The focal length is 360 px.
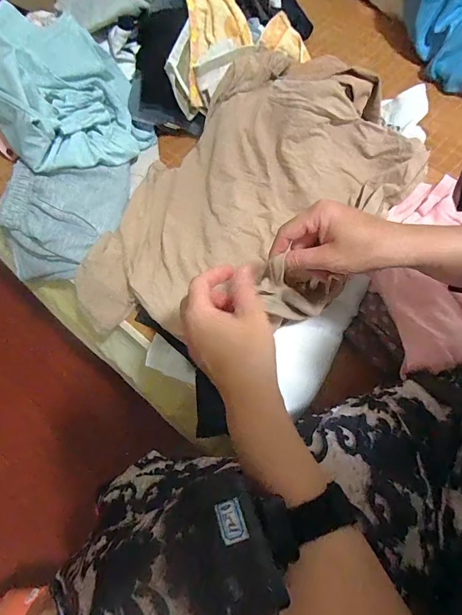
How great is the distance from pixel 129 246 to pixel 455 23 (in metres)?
0.753

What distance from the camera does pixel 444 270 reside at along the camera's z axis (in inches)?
12.89

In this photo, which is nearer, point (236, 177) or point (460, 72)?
point (236, 177)

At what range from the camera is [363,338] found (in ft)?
1.684

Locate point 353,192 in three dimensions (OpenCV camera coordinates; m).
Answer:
(0.185, -0.174, 0.553)

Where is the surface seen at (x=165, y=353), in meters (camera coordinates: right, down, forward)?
(-0.097, 0.068, 0.513)

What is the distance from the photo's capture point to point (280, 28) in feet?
2.223

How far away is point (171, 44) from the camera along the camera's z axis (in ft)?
1.930

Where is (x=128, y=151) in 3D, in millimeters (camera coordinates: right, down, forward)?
(-174, -265, 602)

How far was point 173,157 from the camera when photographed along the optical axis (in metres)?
0.649

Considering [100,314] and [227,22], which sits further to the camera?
[227,22]

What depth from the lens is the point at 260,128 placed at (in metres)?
0.567

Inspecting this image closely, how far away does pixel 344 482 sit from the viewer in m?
0.286

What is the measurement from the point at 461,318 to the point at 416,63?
679 millimetres

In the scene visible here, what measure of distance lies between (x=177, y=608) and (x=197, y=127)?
26.85 inches

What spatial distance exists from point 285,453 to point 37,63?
697mm

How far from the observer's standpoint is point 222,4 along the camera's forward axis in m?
0.589

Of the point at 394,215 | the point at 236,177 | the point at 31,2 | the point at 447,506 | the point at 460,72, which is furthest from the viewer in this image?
the point at 31,2

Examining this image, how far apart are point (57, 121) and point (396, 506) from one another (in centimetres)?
65.9

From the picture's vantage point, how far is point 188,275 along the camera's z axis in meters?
0.520

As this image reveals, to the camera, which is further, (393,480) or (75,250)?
(75,250)

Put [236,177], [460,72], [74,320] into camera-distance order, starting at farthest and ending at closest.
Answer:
[460,72]
[74,320]
[236,177]

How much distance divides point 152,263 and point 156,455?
0.274 m
